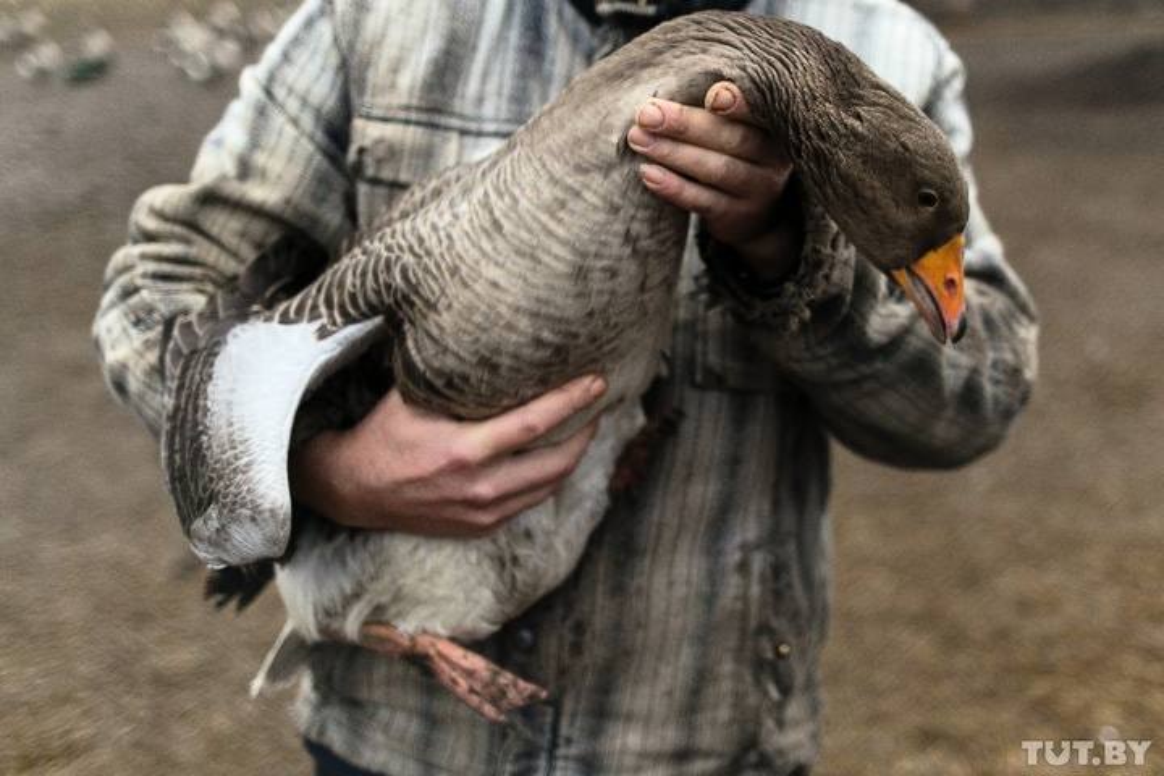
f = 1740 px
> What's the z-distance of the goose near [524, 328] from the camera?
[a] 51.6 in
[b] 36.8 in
[b] 36.8 in
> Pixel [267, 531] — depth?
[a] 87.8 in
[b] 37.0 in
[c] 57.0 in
[b] 37.0 in
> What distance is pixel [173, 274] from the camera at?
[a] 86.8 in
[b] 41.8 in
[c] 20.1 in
[b] 41.8 in
